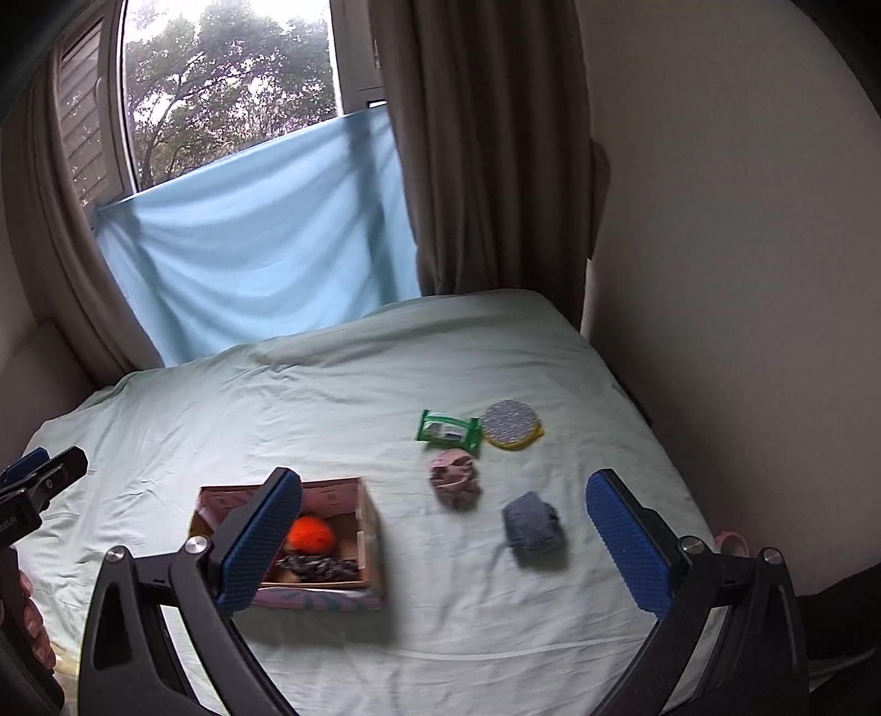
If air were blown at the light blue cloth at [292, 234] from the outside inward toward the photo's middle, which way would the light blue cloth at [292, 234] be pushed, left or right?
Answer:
Right.
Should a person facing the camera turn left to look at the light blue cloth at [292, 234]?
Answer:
No.
